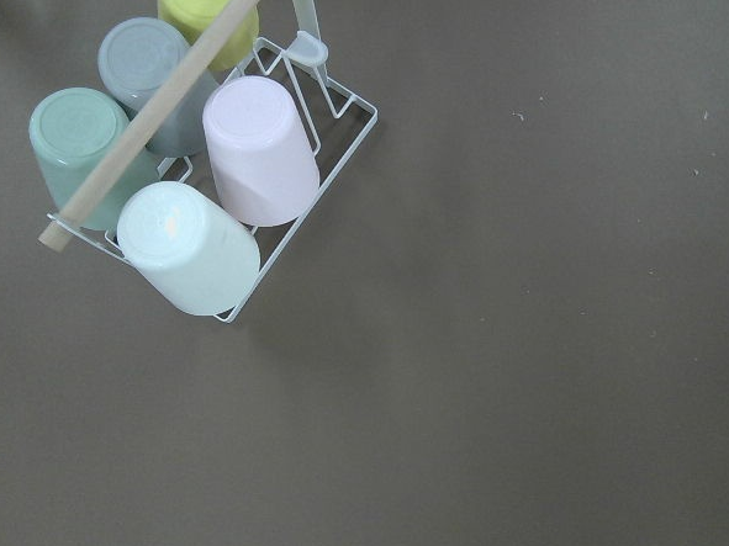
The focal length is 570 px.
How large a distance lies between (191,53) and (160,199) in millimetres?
91

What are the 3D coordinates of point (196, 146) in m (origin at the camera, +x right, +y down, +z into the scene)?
(-0.124, -0.094, 0.426)

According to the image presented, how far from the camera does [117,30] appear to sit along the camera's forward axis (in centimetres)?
36.7

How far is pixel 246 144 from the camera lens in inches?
13.85

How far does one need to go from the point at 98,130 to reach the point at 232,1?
115 millimetres

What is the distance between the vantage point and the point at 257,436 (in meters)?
0.465

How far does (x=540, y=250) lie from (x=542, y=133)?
0.107 metres

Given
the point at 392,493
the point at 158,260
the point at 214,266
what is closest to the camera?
the point at 158,260

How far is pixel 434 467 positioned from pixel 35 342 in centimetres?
34.9

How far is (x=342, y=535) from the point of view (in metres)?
0.450

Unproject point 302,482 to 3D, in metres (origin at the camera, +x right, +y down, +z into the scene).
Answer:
(-0.049, 0.168, 0.458)

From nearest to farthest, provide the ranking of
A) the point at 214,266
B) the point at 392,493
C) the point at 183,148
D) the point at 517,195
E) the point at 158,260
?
the point at 158,260 → the point at 214,266 → the point at 183,148 → the point at 392,493 → the point at 517,195

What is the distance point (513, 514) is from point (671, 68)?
41.5 centimetres

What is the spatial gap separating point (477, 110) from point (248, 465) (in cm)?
36.3

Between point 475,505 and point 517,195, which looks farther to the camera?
point 517,195

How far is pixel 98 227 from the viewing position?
1.353 feet

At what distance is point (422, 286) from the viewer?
1.596 ft

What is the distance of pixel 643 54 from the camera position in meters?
0.524

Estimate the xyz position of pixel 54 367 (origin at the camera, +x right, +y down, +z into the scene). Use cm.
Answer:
(-25.9, 7.9, 47.8)

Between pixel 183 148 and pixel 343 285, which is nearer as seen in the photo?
pixel 183 148

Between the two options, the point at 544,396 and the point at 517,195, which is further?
the point at 517,195

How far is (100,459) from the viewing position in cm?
46.3

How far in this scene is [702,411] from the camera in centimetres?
46.4
